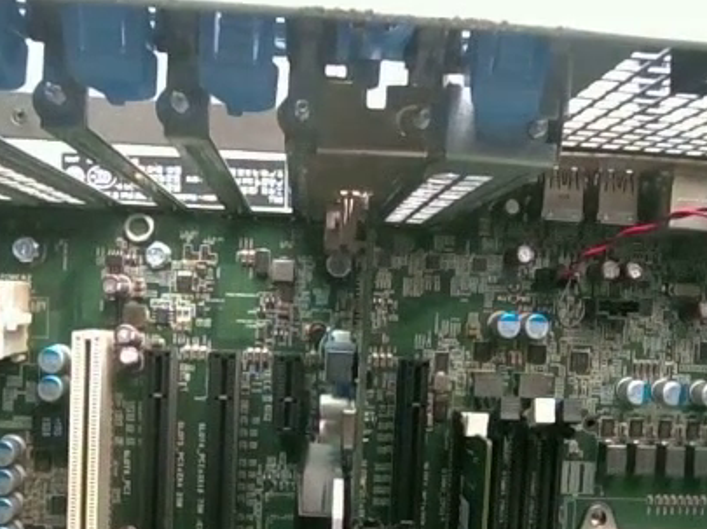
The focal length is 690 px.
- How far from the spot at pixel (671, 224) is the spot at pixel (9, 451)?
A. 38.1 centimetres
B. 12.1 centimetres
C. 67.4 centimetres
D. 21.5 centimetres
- D
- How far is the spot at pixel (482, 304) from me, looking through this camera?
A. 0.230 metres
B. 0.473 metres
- A
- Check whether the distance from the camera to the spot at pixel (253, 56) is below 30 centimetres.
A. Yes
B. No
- A
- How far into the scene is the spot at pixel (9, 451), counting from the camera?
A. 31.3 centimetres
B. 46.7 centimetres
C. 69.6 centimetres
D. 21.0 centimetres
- D
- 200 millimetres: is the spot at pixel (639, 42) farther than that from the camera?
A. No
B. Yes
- A
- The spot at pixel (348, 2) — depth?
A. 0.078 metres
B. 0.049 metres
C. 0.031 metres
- A
